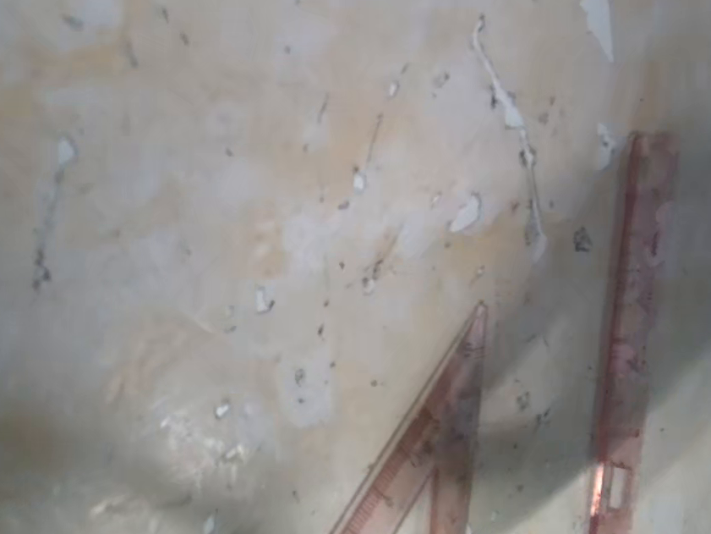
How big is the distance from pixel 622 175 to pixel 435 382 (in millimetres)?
87

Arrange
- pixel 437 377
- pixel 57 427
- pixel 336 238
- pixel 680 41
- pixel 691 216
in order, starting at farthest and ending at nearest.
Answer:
pixel 691 216, pixel 680 41, pixel 437 377, pixel 336 238, pixel 57 427

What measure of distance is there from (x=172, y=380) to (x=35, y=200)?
3.2 centimetres

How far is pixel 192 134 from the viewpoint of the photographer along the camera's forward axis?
0.087 metres

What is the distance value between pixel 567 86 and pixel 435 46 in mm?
48

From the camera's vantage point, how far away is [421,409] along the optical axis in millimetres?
129

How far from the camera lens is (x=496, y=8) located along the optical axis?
0.436 feet

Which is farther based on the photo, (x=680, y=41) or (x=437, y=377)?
(x=680, y=41)

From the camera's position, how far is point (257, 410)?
0.099 meters

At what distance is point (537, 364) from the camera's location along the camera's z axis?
160 millimetres

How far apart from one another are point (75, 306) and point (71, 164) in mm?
18

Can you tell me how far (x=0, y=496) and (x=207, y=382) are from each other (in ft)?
0.113

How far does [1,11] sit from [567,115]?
0.128 m

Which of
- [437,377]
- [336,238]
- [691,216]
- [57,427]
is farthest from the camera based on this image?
[691,216]

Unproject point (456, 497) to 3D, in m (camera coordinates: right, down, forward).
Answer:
(0.025, 0.055, 0.142)

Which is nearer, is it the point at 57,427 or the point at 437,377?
the point at 57,427

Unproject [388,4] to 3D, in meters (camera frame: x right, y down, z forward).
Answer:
(0.005, -0.043, 0.112)

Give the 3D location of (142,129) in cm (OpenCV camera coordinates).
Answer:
(-3.1, -1.8, 8.2)

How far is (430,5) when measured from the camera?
0.119m

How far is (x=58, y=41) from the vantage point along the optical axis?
0.242 ft

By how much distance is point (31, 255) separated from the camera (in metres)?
0.072

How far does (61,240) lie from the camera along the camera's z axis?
0.075 m

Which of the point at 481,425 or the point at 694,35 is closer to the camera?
the point at 481,425
